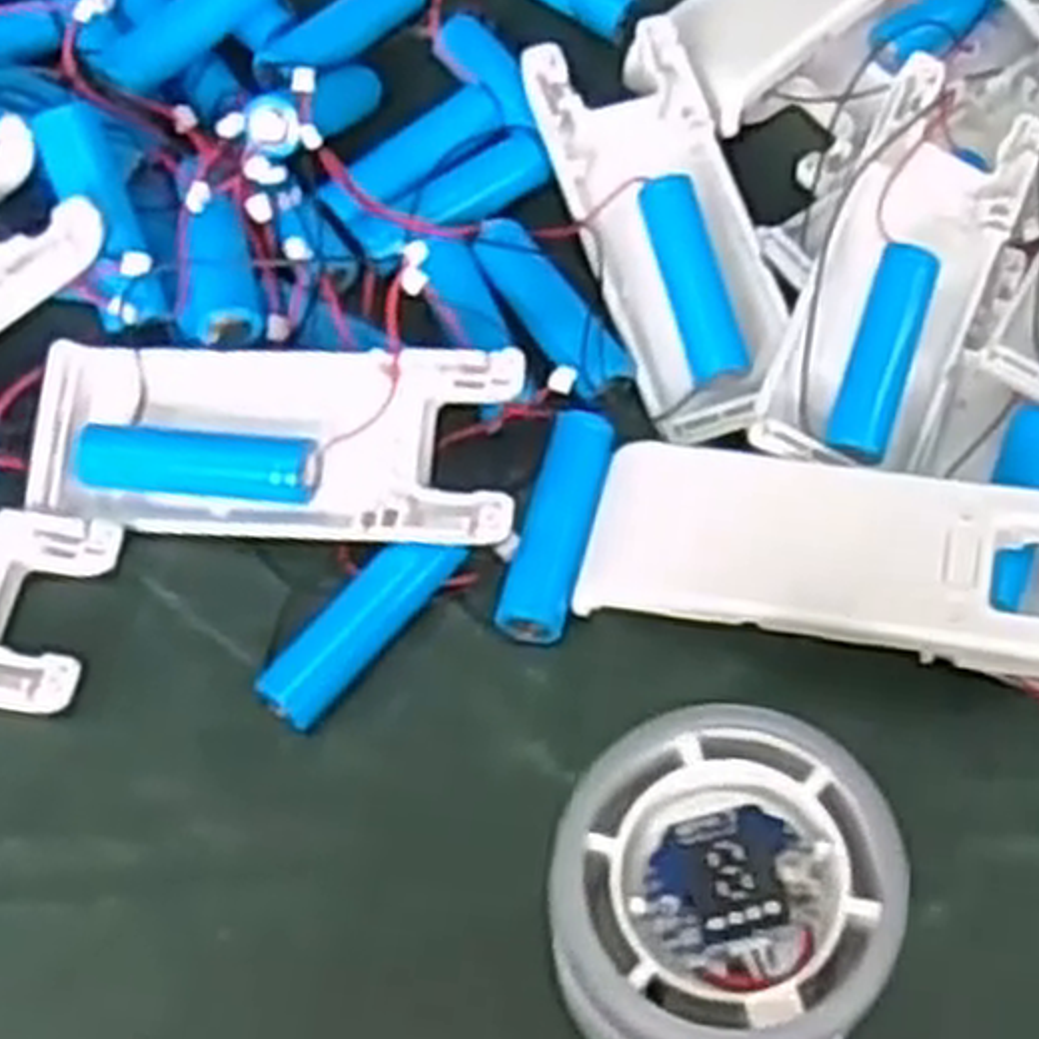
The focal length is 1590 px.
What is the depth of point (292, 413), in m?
0.325
